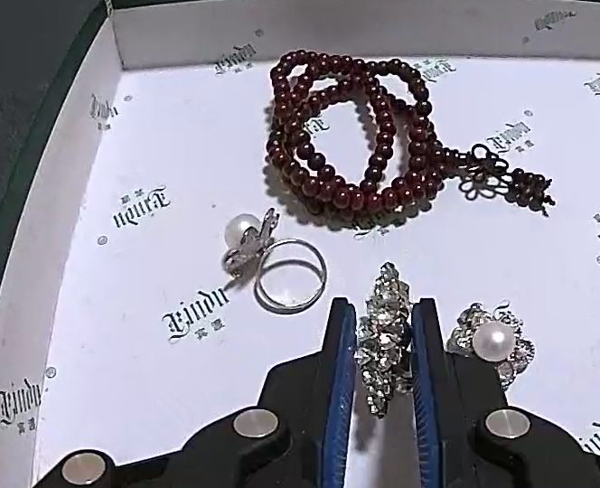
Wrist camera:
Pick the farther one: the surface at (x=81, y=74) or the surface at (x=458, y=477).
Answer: The surface at (x=81, y=74).
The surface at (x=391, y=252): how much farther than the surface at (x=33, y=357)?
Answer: 22 millimeters.
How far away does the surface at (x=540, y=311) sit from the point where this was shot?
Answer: 141 millimeters.
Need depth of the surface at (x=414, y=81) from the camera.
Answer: 171 millimeters.
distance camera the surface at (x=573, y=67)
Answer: 201 millimeters.
